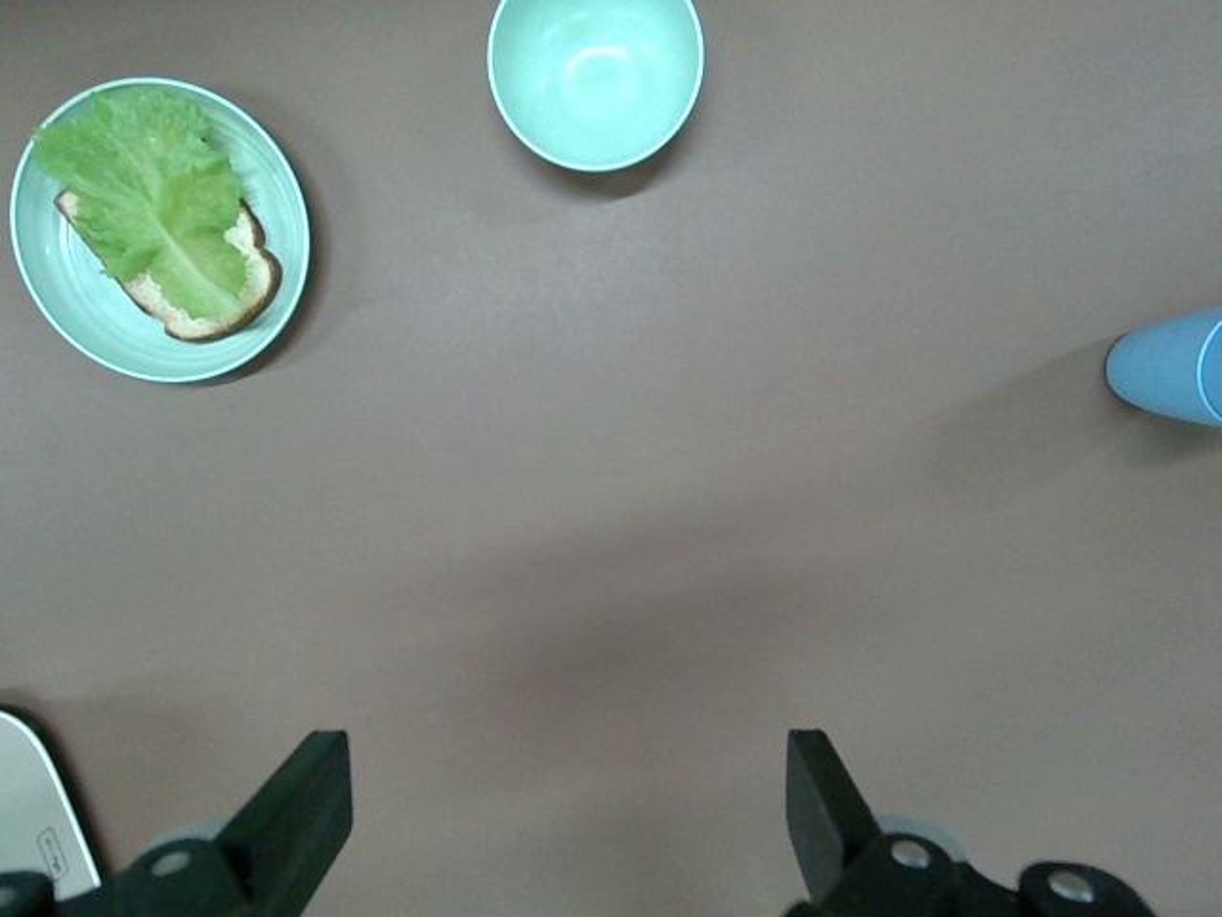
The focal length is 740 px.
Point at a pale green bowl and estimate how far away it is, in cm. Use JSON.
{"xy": [596, 77], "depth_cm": 49.6}
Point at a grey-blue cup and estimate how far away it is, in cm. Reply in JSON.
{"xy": [1165, 367], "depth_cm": 46.8}
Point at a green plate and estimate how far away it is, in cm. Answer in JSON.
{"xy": [86, 306], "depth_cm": 51.6}
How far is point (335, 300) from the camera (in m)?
0.525
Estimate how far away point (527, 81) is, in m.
0.485
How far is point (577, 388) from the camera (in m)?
0.535
